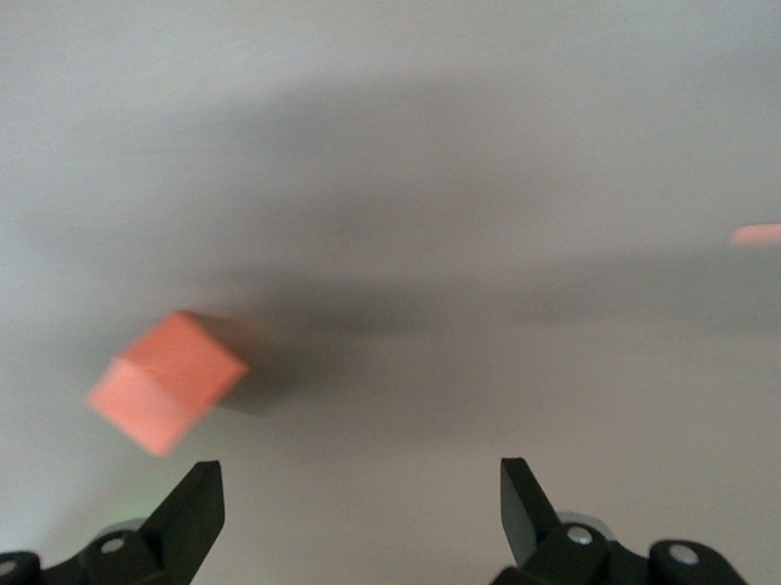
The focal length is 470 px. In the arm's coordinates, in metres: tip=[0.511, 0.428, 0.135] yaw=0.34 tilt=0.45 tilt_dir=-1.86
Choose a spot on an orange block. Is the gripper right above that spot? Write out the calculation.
Orange block: pixel (166, 380)
Going straight down, the gripper lands at: (438, 286)
Error right in the picture: about -0.158 m
Error up in the picture: about -0.053 m
Picture right, in the arm's axes = (cos(yaw), sin(yaw)) = (cos(0.34), sin(0.34)) = (0.943, 0.333)
Picture up, in the arm's axes = (-sin(yaw), cos(yaw)) = (-0.333, 0.943)
Move = error right * picture right + error up * picture up = -0.158 * (0.943, 0.333) + (-0.053) * (-0.333, 0.943) = (-0.131, -0.103) m
New position = tip + move = (0.511, 0.428) + (-0.131, -0.103) = (0.380, 0.325) m
Length of the move = sqrt((-0.131)^2 + (-0.103)^2) = 0.167 m
Lined up (within 0.02 m)? 0.167 >= 0.02, so no
